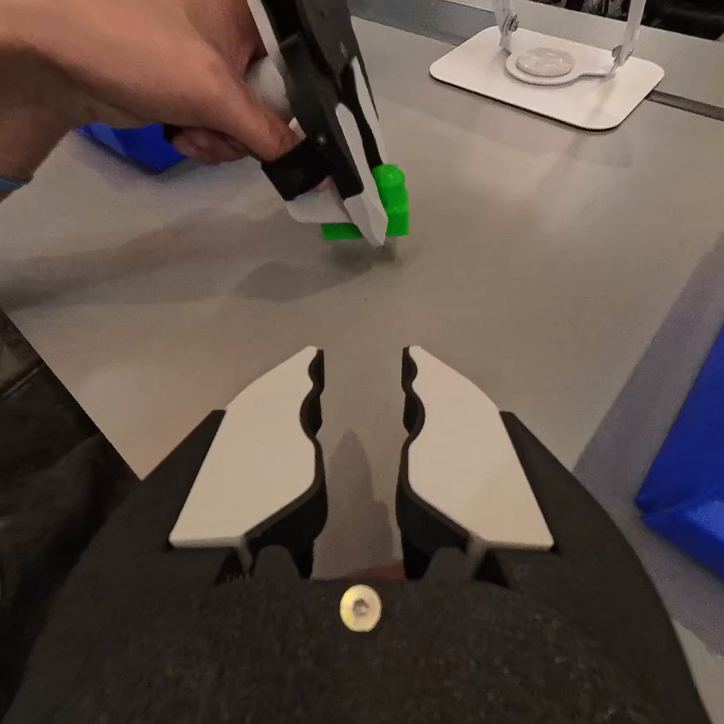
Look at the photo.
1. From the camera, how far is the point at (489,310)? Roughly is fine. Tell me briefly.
242 millimeters.
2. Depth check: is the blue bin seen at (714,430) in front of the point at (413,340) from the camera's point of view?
yes
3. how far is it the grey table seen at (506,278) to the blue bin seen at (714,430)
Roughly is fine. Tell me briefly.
They're about 153 millimeters apart.
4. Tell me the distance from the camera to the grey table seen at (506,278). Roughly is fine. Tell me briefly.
257 millimeters, roughly.
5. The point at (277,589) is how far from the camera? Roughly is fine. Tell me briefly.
The depth is 50 millimeters.
